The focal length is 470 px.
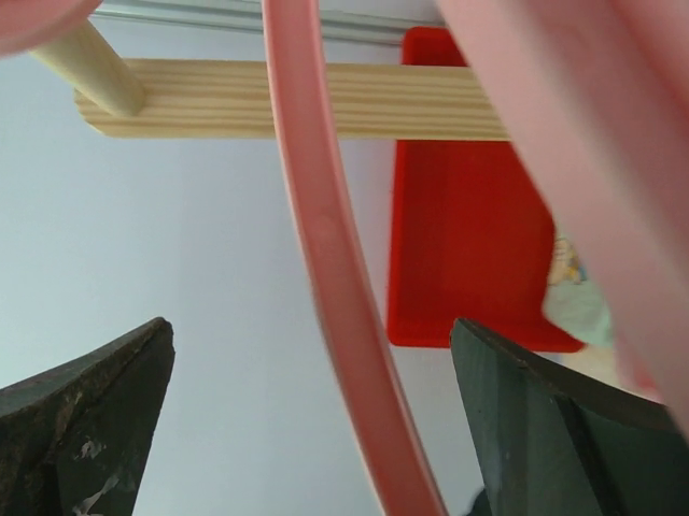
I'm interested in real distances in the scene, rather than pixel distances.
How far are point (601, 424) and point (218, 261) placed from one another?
2.124 ft

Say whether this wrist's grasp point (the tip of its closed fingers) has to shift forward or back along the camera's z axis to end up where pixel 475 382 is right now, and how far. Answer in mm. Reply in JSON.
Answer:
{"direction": "back", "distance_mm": 20}

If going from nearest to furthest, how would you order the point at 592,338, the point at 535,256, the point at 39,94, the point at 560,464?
the point at 560,464, the point at 592,338, the point at 39,94, the point at 535,256

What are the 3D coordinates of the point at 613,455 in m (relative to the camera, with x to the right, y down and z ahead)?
(0.040, 0.030, 0.070)

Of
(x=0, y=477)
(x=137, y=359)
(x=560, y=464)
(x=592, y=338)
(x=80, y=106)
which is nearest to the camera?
(x=0, y=477)

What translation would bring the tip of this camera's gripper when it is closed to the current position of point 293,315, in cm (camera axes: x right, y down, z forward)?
(-6.9, 6.6, 55.5)

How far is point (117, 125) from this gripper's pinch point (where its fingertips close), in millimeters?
211

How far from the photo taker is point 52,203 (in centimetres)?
63.8

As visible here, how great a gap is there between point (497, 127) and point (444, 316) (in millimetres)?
422

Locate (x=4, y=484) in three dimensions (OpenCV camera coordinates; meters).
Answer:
(-0.050, 0.033, 0.066)

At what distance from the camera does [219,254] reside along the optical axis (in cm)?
67.8

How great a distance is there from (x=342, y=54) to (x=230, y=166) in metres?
0.232

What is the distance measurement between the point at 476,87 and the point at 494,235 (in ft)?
1.395

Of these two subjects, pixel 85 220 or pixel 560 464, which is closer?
pixel 560 464

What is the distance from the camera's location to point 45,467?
0.249ft

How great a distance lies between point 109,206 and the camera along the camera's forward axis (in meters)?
0.650

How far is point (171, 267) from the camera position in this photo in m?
0.670

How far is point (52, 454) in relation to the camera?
78 millimetres

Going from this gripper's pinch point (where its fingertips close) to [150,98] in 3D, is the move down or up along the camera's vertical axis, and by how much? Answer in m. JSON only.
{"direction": "up", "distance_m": 0.120}

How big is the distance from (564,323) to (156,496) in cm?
66.0

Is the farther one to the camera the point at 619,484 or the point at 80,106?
the point at 80,106

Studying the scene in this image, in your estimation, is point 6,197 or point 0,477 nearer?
point 0,477

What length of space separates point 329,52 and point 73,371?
0.669m

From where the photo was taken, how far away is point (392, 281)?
0.663 metres

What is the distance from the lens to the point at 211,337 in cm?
68.8

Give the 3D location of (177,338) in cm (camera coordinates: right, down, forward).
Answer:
(-24.9, 11.9, 68.1)

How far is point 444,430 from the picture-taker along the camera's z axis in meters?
0.767
